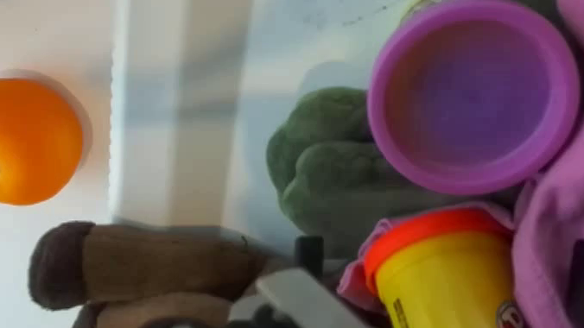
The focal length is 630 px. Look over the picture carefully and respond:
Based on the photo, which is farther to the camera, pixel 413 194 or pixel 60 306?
pixel 60 306

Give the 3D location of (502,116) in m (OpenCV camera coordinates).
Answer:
(0.054, -0.012, 0.159)

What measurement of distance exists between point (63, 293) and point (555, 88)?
17.5 centimetres

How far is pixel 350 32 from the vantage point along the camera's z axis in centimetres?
20.5

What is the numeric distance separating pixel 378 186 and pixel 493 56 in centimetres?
6.3

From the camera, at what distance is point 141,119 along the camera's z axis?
223 mm

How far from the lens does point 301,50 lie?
0.21 metres

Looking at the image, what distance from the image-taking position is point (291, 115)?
0.22 meters

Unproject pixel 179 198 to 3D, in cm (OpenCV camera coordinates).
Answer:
(-4.2, 1.3, 24.0)

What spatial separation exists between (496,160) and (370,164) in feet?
0.15

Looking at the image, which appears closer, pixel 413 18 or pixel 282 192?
pixel 413 18

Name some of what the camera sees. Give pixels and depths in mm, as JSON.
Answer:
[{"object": "orange", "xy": [10, 141], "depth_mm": 369}, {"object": "purple-lidded tub", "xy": [473, 95], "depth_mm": 159}, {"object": "orange-red lid", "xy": [430, 230], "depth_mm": 179}]

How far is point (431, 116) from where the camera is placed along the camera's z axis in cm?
16.3

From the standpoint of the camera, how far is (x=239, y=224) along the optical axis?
24.8 cm

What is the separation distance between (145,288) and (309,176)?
7.6cm

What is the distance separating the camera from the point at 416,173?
0.542 ft

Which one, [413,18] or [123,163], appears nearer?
[413,18]

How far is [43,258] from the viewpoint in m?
0.23
